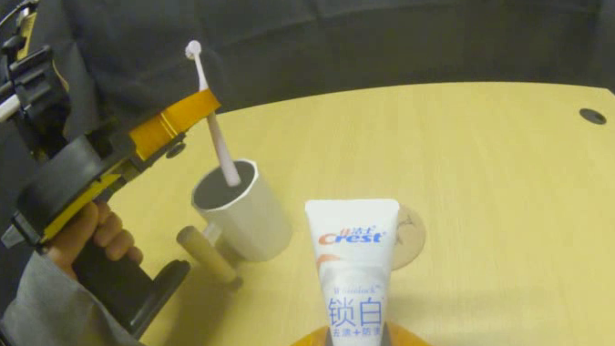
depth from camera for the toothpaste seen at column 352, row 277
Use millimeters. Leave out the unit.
113
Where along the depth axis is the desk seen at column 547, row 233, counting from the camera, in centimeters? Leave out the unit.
21.5
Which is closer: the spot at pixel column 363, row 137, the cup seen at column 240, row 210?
cup seen at column 240, row 210
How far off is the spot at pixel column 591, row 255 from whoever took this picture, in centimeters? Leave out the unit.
17.2
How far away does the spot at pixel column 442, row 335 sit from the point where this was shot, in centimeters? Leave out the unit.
18.4
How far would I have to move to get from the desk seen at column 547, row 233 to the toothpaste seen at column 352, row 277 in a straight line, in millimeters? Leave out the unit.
243
